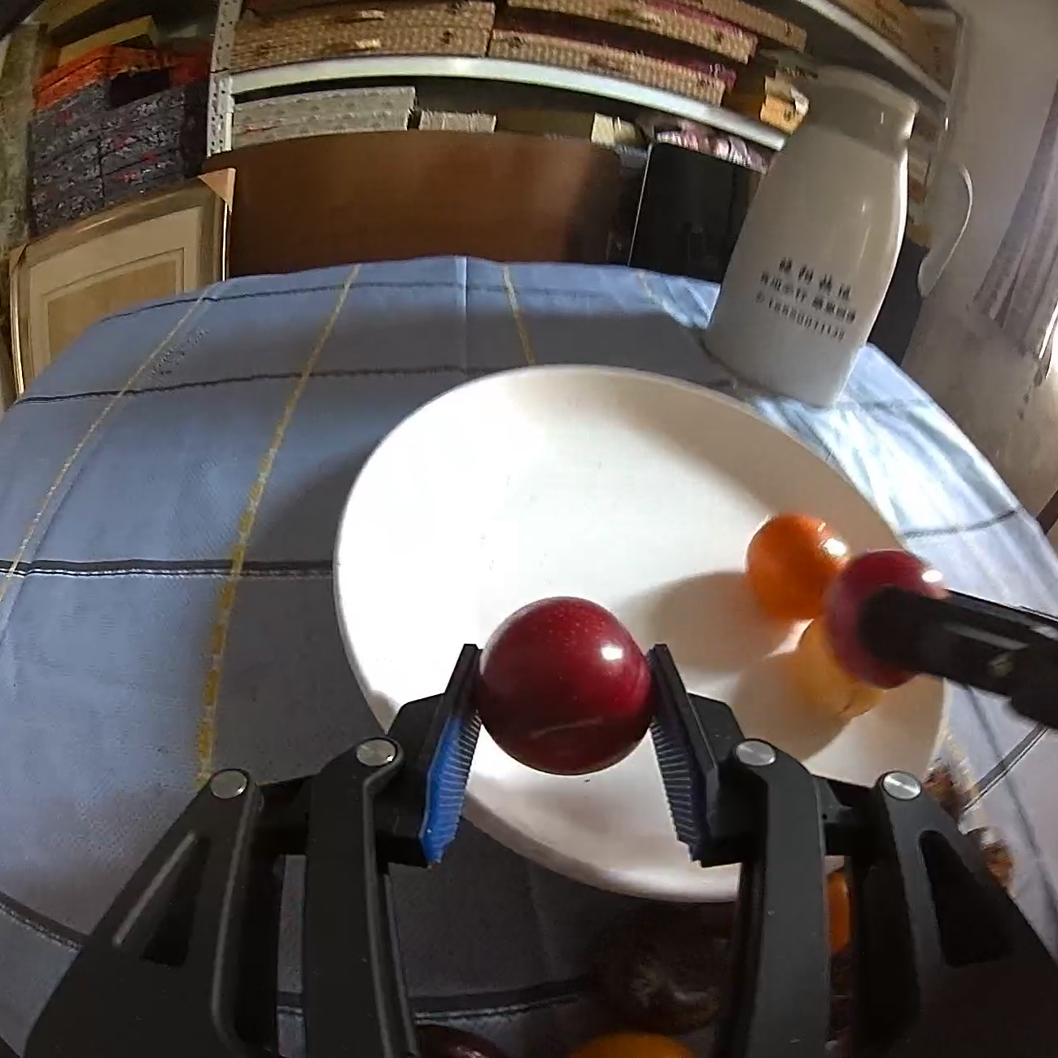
Edge to edge, the red fruit at (563, 688) spans four centimetres.
From the viewpoint of this photo, the white plate at (627, 490) is twenty-five centimetres away.
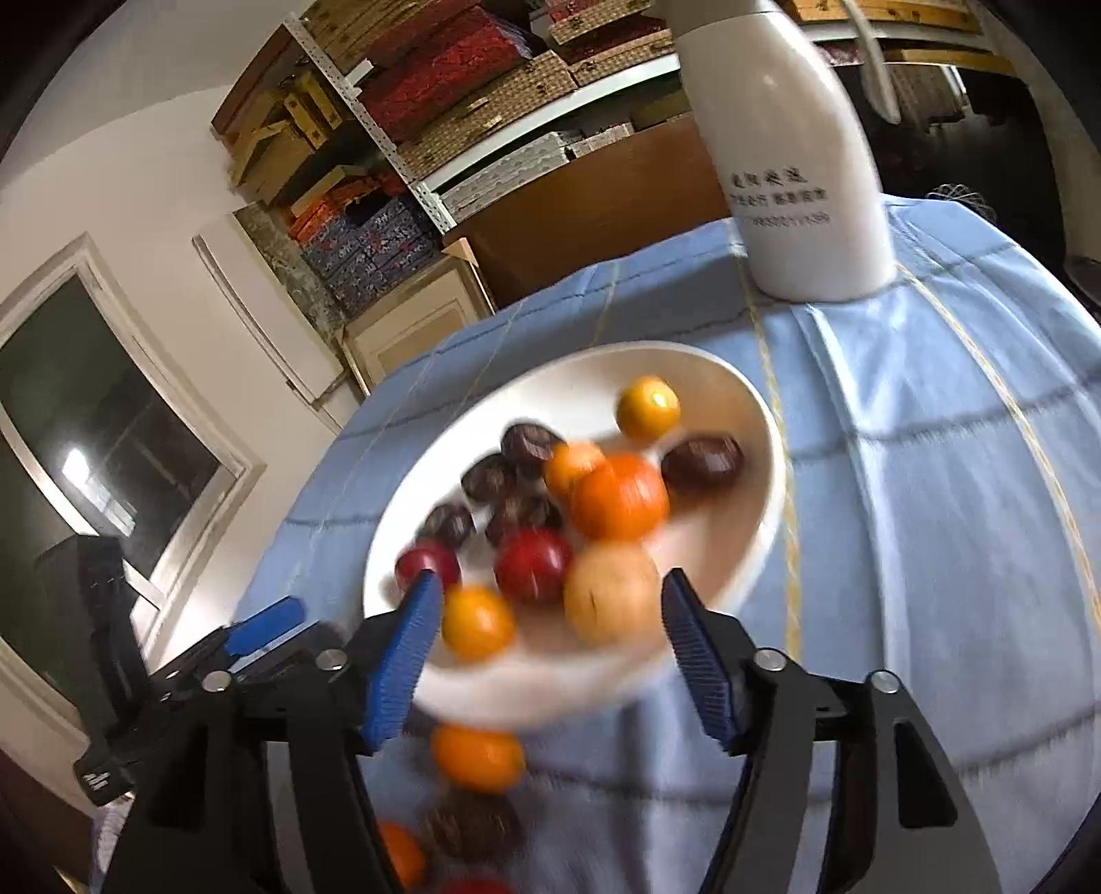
Edge to edge, the orange at (621, 500) spans five centimetres.
From the viewpoint of this photo, the red fruit at (533, 560) is nineteen centimetres away.
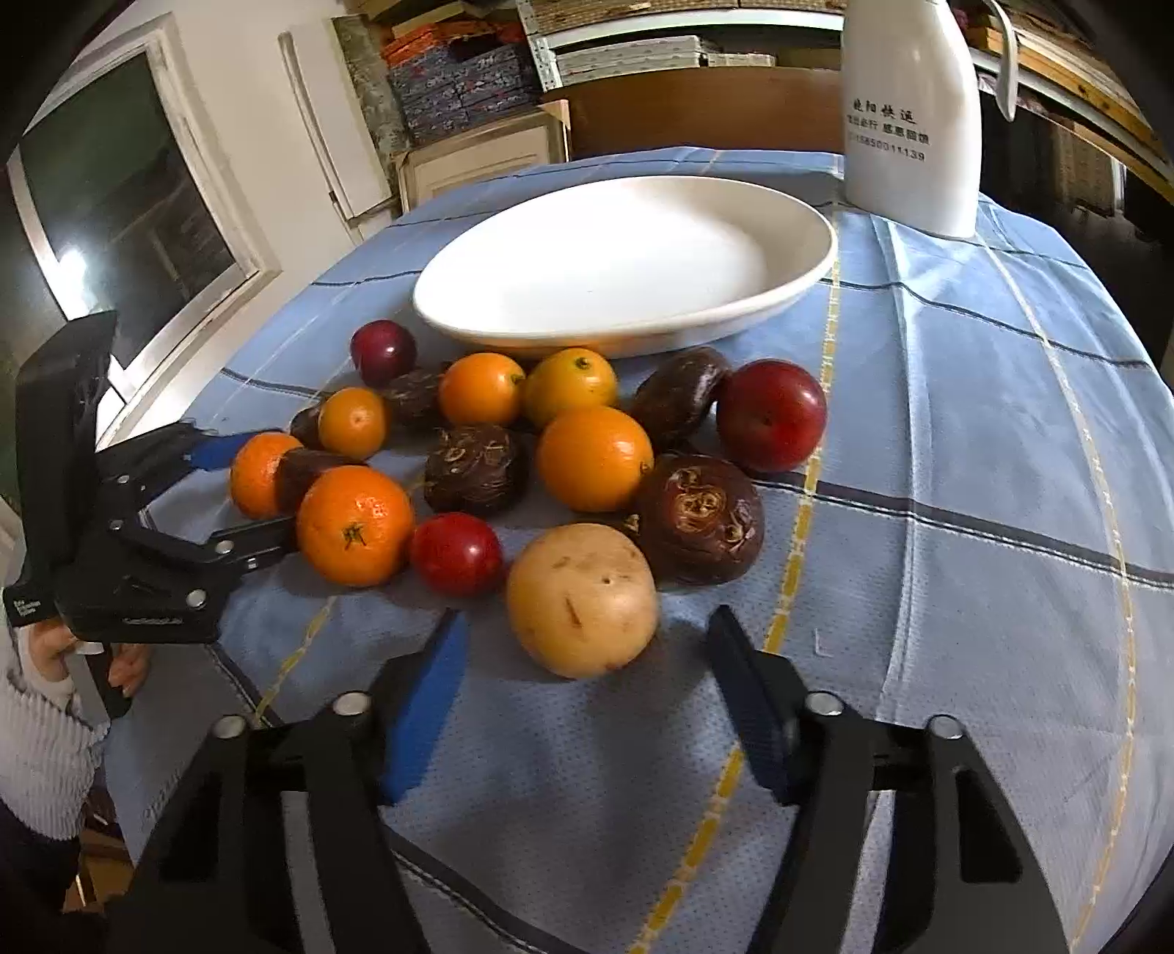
Edge to edge, the pale yellow fruit at (580, 594) spans four centimetres.
From the viewpoint of this photo, the dark wrinkled fruit at (698, 525) is twelve centimetres away.
